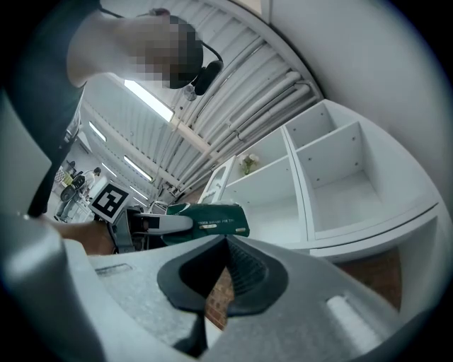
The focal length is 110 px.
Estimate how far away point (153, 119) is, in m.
1.903
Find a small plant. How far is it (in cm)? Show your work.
Location: (248, 161)
Opposite edges: (239, 164), (257, 164)
Apparent span = 257 - 239 = 18 px
Physical span ~ 12.9 cm
Depth = focal length * physical span / apparent span = 110 * 12.9 / 18 = 78.8 cm
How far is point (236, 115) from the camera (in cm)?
154.1
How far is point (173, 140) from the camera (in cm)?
222.9
